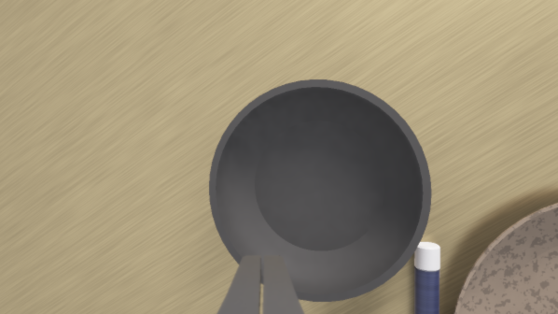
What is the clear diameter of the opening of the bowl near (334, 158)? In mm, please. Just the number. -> 117
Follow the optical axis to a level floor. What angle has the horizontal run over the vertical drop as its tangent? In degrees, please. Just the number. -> 11
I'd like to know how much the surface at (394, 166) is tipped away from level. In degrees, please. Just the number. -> 35
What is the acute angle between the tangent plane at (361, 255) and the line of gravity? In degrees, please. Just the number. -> 53
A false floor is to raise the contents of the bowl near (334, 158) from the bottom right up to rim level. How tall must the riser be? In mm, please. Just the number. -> 24
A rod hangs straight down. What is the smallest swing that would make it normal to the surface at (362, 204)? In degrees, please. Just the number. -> 0
